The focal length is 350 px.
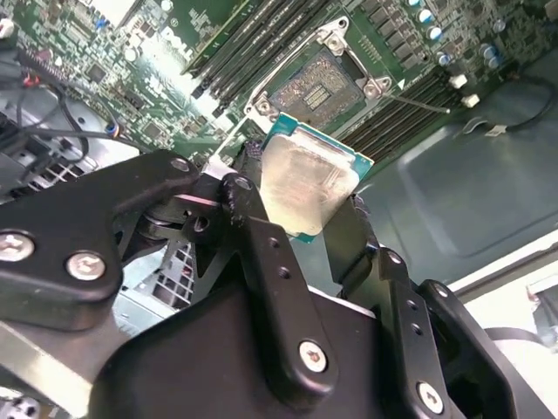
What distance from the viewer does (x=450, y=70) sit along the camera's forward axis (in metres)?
0.247

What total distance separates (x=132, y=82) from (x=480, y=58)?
26.8 centimetres

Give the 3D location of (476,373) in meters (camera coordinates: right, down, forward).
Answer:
(0.052, 0.043, 0.090)

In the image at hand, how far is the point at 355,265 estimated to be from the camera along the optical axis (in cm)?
12.8

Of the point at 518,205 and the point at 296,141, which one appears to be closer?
the point at 296,141

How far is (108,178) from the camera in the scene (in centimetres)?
8.3

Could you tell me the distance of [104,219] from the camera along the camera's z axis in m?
0.071

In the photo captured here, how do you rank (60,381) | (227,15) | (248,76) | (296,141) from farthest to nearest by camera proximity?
1. (248,76)
2. (227,15)
3. (296,141)
4. (60,381)

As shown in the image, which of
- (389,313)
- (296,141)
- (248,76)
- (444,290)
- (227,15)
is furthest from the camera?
(248,76)

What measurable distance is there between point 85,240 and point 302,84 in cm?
23.3

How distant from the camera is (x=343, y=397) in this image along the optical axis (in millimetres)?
65

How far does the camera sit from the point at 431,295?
0.108m

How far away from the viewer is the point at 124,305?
0.991 feet

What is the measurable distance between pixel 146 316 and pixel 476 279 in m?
0.264

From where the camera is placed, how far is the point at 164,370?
54mm

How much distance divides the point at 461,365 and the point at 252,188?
3.10 inches

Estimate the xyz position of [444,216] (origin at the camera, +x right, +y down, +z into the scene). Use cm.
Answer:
(11.3, 0.6, 23.3)

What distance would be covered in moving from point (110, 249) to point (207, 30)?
0.229 meters

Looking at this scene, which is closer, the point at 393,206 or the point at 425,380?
the point at 425,380

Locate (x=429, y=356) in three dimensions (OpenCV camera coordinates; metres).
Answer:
(0.034, 0.034, 0.078)

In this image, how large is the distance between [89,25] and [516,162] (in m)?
0.310

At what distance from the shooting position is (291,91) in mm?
270

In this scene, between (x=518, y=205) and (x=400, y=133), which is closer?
(x=518, y=205)
